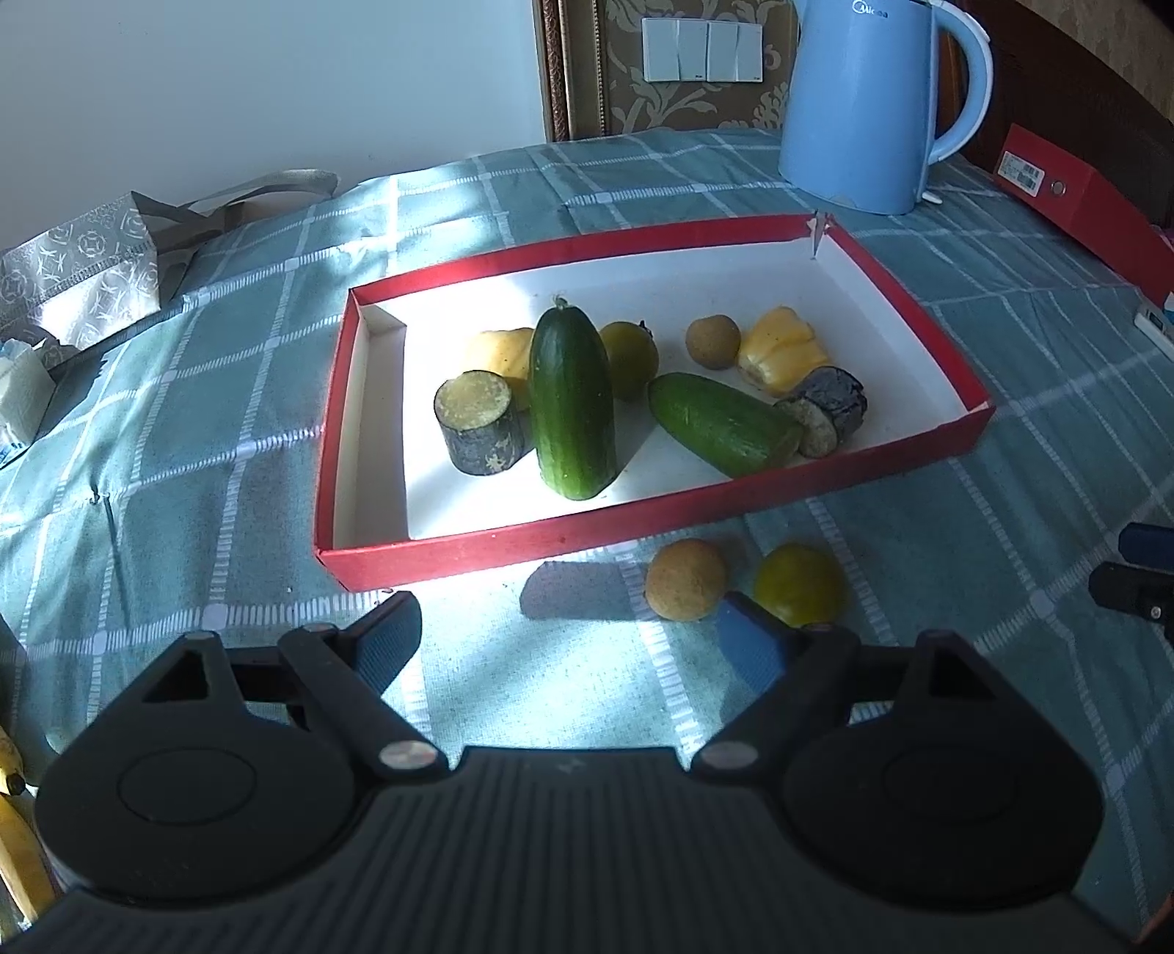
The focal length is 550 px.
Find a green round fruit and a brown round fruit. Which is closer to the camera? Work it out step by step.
Green round fruit: at (633, 359), depth ≈ 24.7 cm
Brown round fruit: at (687, 574), depth ≈ 18.3 cm
Compare the depths: 18.3 < 24.7
Closer: brown round fruit
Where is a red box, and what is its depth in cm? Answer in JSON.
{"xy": [381, 481], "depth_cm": 24.3}
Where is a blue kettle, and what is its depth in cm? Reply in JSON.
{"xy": [862, 147], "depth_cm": 37.9}
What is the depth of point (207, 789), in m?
0.045
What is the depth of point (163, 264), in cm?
39.7
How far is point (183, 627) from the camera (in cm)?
19.2
